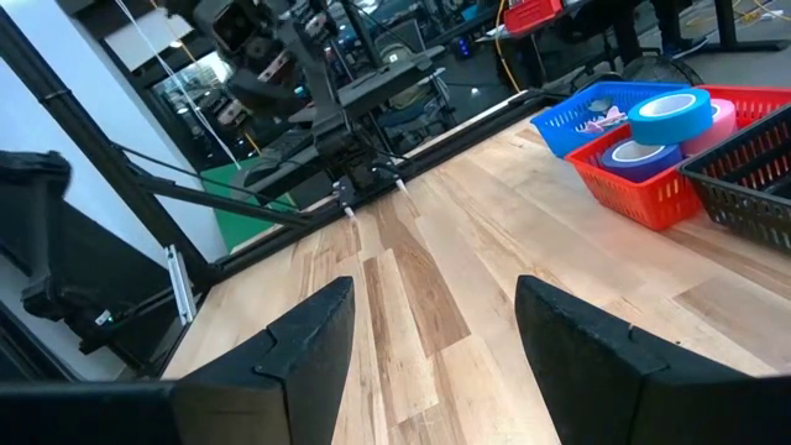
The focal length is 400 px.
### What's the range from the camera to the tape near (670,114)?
32.9cm

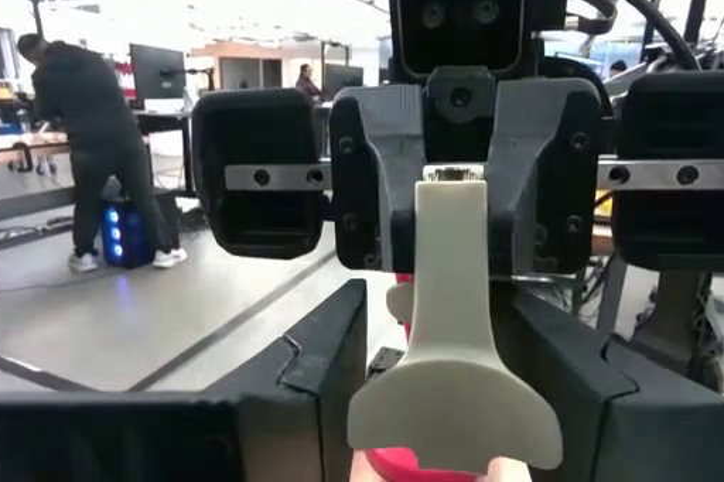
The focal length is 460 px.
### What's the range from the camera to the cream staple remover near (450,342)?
7.5cm

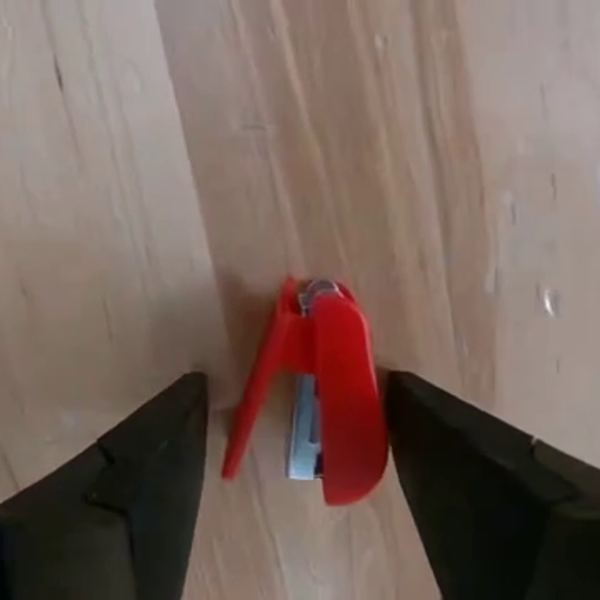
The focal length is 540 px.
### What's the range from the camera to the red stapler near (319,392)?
9.8cm

